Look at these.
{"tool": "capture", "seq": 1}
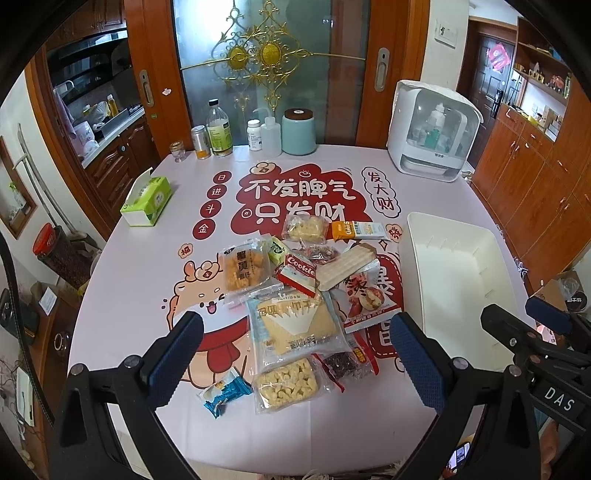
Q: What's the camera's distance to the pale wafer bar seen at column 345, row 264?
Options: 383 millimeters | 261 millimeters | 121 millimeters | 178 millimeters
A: 383 millimeters
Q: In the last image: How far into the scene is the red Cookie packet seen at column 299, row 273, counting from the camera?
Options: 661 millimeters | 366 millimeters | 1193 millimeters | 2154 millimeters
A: 366 millimeters
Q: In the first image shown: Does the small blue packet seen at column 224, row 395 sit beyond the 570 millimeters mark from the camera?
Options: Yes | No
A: No
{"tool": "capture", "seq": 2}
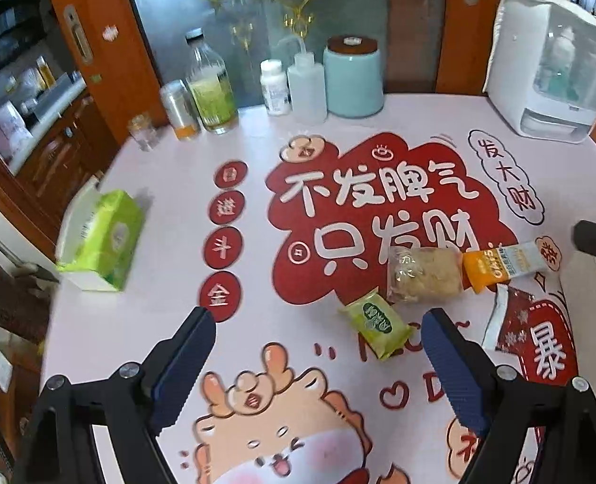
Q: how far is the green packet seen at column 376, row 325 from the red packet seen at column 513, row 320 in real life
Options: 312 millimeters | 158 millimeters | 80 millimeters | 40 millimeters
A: 158 millimeters
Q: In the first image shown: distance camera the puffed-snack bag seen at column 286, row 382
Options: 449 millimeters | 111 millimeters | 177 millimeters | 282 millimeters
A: 282 millimeters
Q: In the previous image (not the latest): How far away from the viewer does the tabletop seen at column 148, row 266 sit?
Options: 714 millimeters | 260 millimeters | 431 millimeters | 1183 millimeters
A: 431 millimeters
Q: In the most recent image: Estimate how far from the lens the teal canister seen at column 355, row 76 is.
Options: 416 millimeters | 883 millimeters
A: 416 millimeters
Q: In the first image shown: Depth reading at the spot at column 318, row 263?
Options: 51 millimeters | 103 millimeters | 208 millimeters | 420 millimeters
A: 420 millimeters
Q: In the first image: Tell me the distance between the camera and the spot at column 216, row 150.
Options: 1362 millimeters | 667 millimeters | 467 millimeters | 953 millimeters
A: 667 millimeters
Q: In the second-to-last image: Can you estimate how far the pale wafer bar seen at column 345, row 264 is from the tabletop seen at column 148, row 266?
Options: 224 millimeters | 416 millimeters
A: 416 millimeters
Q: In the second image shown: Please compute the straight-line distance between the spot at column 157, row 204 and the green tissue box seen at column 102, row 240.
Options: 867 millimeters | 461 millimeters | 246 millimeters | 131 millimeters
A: 131 millimeters
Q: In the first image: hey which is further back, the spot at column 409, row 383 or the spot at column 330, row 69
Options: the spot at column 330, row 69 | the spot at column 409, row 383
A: the spot at column 330, row 69
